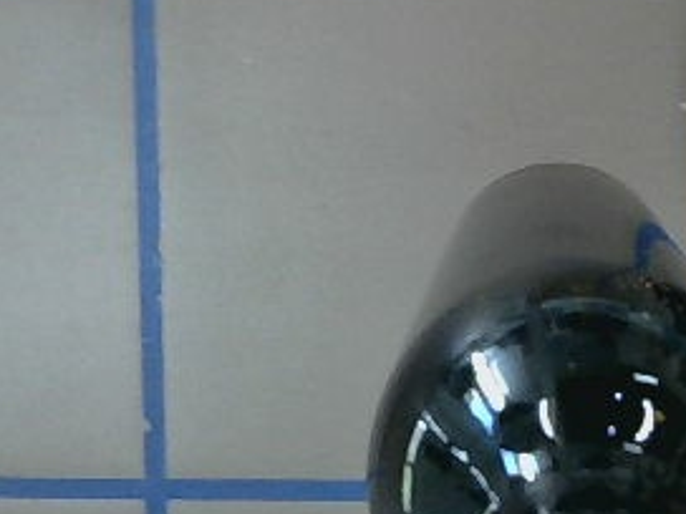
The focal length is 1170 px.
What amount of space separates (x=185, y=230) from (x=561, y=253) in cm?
34.3

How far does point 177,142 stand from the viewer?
0.53 meters

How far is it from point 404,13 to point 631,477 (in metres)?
0.36

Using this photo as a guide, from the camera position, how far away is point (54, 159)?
1.760 feet

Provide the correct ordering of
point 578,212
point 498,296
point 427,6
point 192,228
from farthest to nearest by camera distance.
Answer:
point 192,228, point 427,6, point 578,212, point 498,296

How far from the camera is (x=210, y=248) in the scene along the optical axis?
533mm

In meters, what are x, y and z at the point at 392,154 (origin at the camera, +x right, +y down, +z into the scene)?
(0.022, -0.045, 0.513)

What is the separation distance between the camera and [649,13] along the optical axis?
483mm

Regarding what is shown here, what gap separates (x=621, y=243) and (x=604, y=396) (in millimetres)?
51

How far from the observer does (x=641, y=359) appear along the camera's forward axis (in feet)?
0.59

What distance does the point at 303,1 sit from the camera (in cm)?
50.5

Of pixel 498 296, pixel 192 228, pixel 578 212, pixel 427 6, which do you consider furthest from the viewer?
pixel 192 228

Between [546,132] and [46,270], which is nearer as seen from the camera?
[546,132]

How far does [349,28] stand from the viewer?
505mm

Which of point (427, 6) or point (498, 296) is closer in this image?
point (498, 296)

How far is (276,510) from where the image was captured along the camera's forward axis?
554 millimetres

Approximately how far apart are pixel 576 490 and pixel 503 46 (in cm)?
35.8

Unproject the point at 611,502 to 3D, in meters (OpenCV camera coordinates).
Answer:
(0.036, 0.034, 0.157)

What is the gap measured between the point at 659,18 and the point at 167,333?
0.851ft

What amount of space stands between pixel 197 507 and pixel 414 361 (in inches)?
15.14

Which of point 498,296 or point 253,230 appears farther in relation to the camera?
point 253,230

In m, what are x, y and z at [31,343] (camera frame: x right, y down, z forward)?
(-0.138, 0.039, 0.555)

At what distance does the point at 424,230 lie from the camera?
0.52m
